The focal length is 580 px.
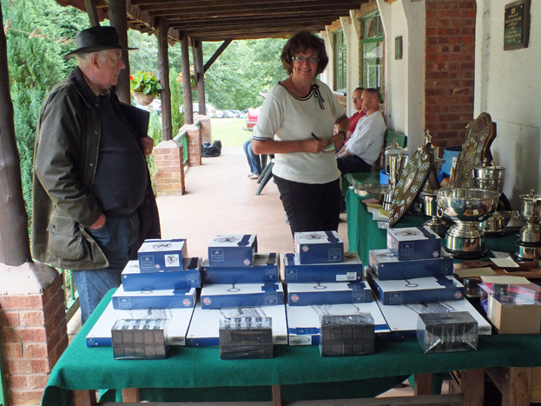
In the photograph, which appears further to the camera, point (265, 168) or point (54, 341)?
point (265, 168)

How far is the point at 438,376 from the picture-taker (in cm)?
208

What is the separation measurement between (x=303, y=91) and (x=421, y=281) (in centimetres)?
149

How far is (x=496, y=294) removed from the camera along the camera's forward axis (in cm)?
170

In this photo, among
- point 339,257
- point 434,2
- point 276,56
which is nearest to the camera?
point 339,257

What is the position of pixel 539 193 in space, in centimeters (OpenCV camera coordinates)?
(163, -6, 350)

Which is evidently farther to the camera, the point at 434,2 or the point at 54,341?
the point at 434,2

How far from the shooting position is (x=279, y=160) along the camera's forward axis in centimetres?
312

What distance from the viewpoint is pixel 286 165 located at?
3.08m

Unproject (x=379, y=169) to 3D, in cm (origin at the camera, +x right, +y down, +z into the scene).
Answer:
(116, -36, 611)

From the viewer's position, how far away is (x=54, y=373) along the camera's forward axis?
1.57 meters

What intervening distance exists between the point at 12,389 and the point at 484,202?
224 cm

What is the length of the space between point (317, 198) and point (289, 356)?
161cm

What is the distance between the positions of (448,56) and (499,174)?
326 centimetres

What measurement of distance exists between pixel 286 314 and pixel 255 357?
0.20 metres

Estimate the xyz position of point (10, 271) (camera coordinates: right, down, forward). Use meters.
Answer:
(-1.18, 0.31, 2.61)

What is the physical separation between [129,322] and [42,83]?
340cm

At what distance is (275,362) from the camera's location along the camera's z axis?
156 centimetres

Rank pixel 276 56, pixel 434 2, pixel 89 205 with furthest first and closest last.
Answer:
pixel 276 56, pixel 434 2, pixel 89 205

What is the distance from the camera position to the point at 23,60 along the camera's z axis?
433 centimetres

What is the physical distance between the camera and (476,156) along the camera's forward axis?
3.09 metres

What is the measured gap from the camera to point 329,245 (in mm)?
1815

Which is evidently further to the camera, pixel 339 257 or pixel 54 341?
pixel 54 341
